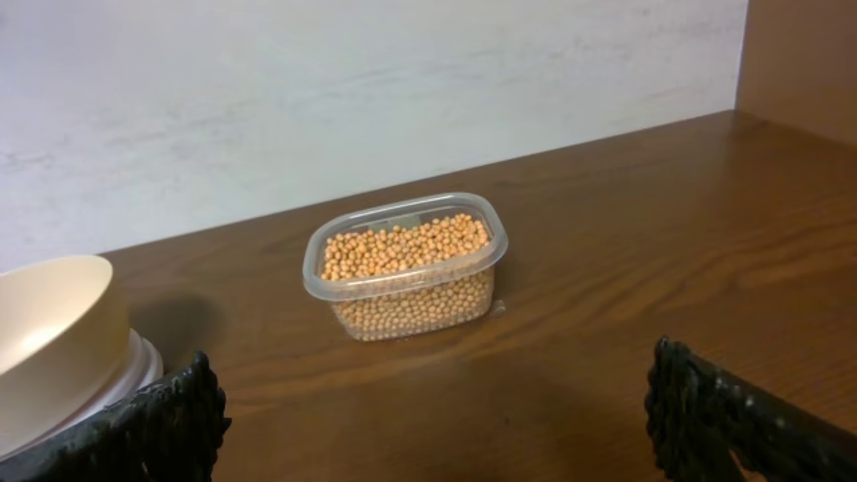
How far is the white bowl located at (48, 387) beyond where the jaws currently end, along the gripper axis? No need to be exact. 5in.
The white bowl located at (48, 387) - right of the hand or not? No.
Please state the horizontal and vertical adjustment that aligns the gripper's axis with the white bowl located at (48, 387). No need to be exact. Left 9in, down 5in.
